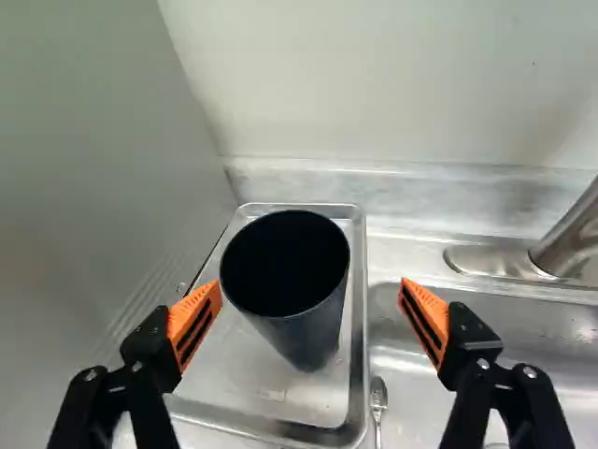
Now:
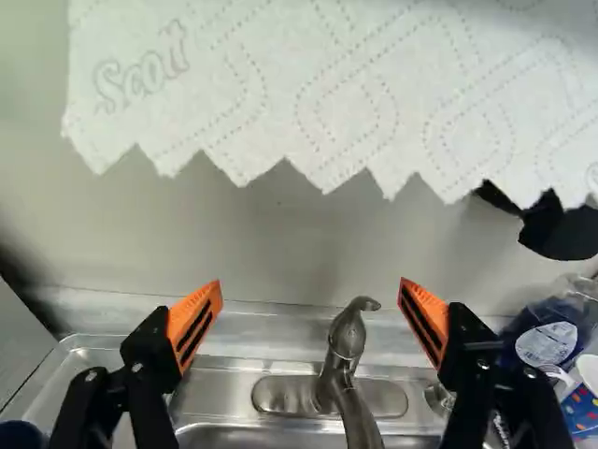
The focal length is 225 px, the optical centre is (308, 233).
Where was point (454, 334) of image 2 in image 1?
on the gripper
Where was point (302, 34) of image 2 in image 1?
out of view
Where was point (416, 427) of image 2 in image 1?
out of view
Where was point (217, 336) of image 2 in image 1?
[389, 207]
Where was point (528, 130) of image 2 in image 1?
out of view
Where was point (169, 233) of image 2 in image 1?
[374, 55]
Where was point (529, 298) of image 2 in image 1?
out of view
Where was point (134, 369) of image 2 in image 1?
on the gripper
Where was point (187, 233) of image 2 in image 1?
[397, 51]
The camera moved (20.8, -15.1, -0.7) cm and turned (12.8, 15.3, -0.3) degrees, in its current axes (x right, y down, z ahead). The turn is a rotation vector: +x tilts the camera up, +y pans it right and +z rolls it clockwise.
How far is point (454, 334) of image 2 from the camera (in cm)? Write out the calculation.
In image 1: it moves with the camera, so can't triangulate
Depth ~ 11.3 cm
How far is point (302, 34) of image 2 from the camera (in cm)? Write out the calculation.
In image 1: out of view, so can't triangulate
Depth ~ 6.2 cm
